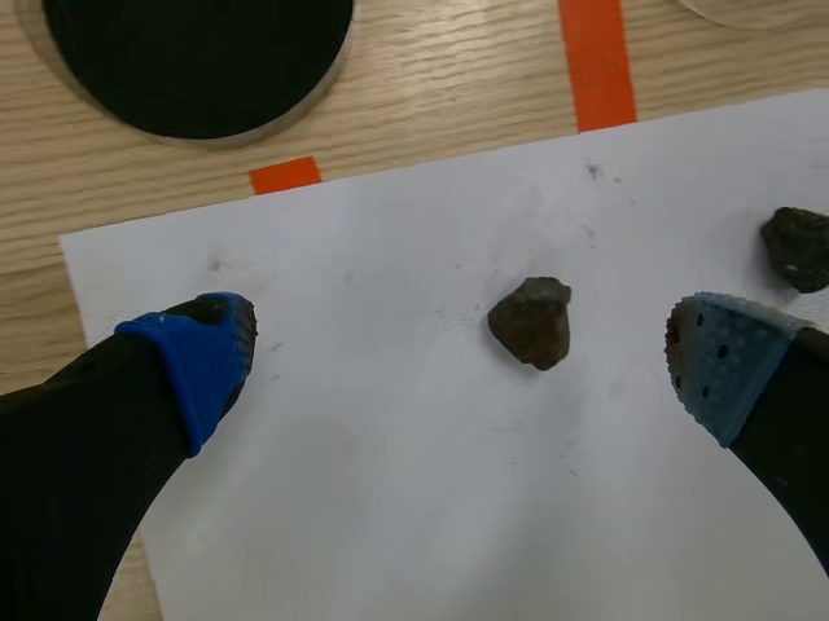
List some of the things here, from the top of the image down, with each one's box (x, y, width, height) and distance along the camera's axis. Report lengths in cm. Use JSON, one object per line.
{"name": "orange tape strip", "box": [558, 0, 78, 132], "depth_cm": 15.8}
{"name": "black round dish", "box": [43, 0, 311, 141], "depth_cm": 14.4}
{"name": "white paper sheet", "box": [62, 91, 767, 530], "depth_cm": 16.3}
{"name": "orange tape strip", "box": [250, 157, 71, 38], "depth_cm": 15.3}
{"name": "brown rock", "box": [760, 207, 69, 87], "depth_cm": 15.7}
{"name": "brown rock", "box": [488, 277, 83, 93], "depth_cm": 14.7}

